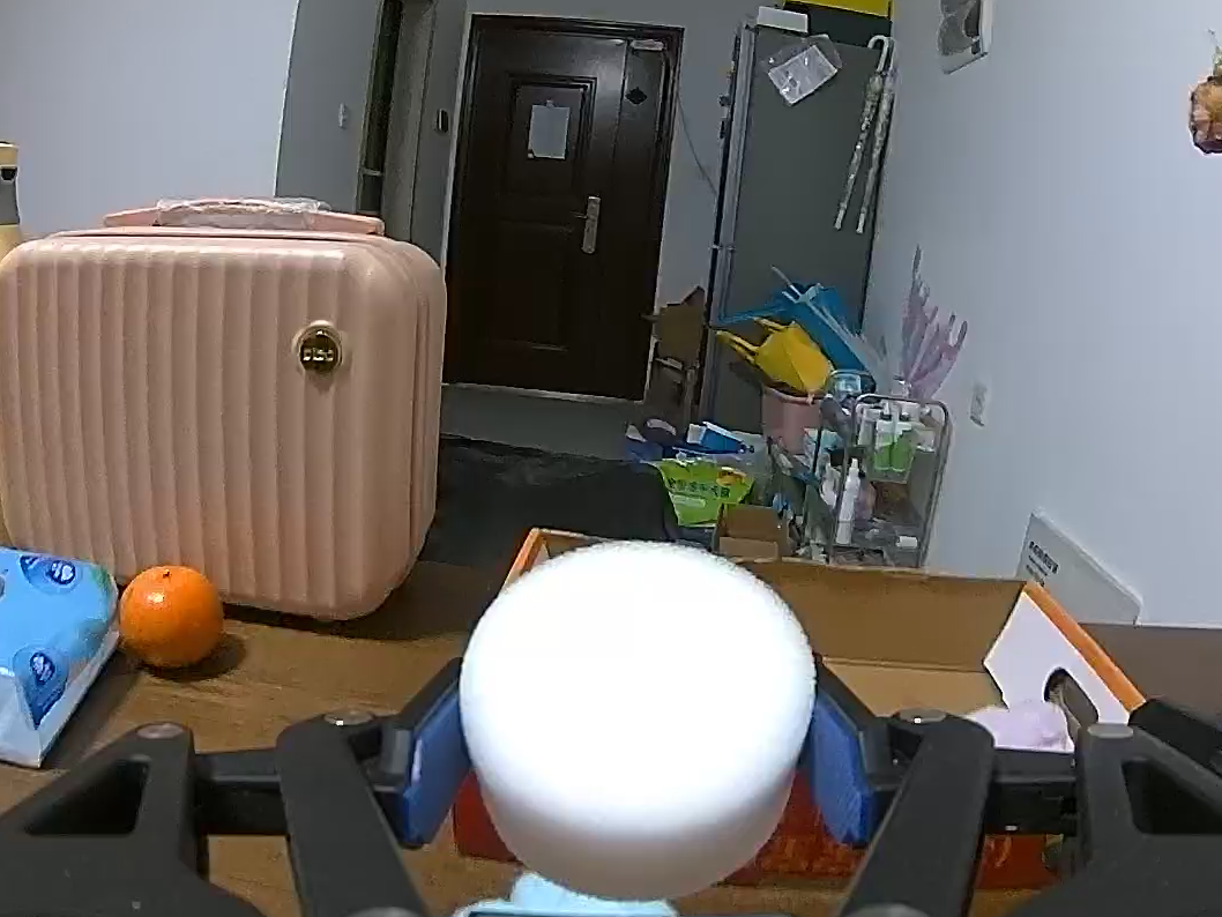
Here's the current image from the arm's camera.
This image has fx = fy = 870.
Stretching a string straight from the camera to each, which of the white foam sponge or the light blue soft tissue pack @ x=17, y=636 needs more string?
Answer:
the light blue soft tissue pack
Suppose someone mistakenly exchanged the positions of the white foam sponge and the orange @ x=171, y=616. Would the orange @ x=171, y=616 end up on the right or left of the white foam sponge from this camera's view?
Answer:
right
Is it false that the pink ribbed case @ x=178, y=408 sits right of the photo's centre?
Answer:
yes
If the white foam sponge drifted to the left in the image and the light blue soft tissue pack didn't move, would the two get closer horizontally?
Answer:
yes
